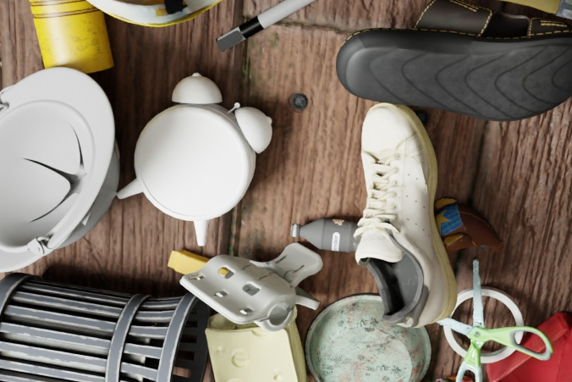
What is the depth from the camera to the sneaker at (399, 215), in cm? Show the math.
Opposite edges: (379, 102), (414, 327)
Real span across the view ≈ 23.7 cm
Span in pixels = sqrt((414 - 379)^2 + (327 - 102)^2) = 228 px
Focal length ≈ 780 px
Distance = focal length * real span / span in pixels = 780 * 23.7 / 228 = 81.1 cm
